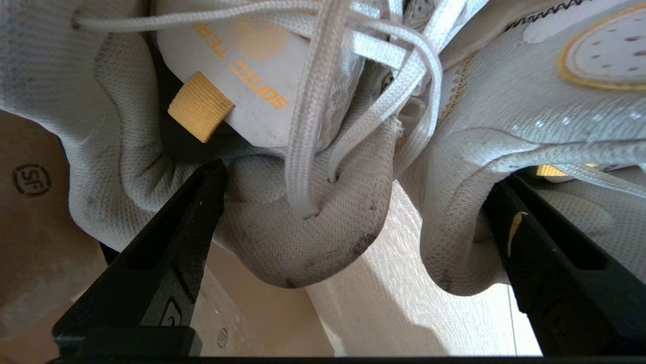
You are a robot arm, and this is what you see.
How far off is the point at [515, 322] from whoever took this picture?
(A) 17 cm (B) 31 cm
B
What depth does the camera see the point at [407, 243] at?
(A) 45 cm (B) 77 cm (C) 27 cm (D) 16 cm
C
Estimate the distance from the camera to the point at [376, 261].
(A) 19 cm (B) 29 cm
B
